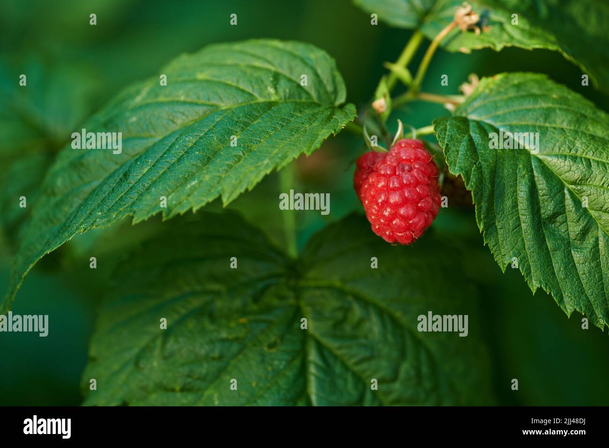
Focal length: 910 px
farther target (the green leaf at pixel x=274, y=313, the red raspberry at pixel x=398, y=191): the green leaf
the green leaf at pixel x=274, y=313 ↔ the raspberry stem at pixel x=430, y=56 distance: 7.0 cm
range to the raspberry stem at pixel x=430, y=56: 21.3 cm
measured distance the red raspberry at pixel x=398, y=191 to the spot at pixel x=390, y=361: 4.7 cm
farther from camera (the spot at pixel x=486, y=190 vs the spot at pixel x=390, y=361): the spot at pixel x=390, y=361
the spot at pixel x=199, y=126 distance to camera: 19.0 cm
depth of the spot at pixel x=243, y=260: 21.7 cm
